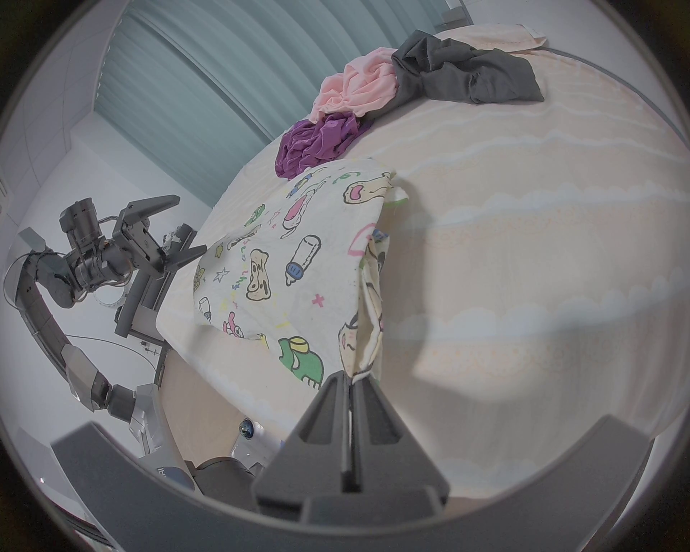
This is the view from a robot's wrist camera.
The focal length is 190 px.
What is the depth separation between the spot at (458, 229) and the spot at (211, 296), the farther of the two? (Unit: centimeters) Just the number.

8.1

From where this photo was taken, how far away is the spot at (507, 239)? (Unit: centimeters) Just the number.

9.0

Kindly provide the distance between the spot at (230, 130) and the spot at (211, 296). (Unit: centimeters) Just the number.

199.5

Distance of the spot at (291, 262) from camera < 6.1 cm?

No

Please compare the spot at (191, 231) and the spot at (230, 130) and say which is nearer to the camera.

spot at (230, 130)

